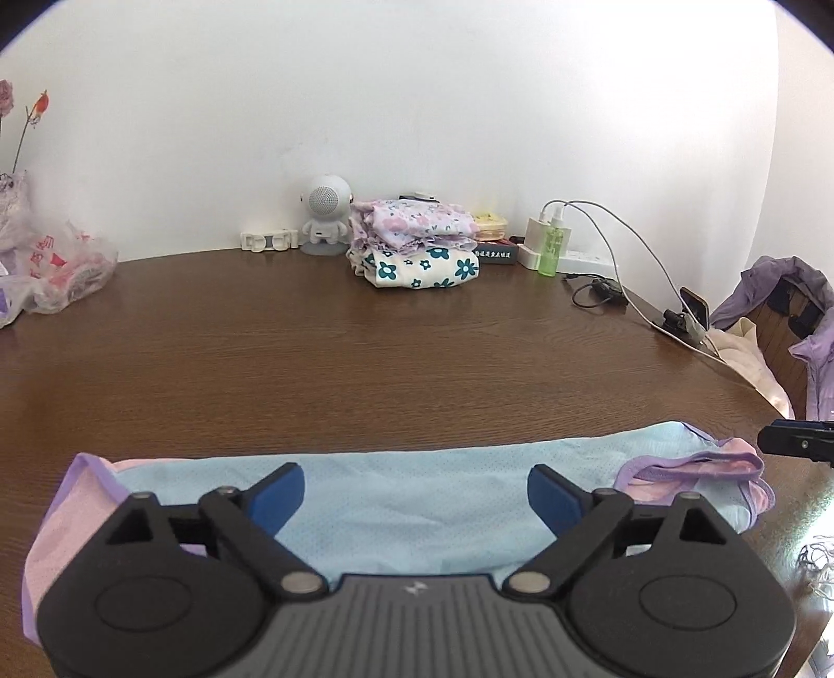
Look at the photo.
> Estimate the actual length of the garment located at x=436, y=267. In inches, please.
6.8
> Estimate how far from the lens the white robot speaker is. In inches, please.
21.8
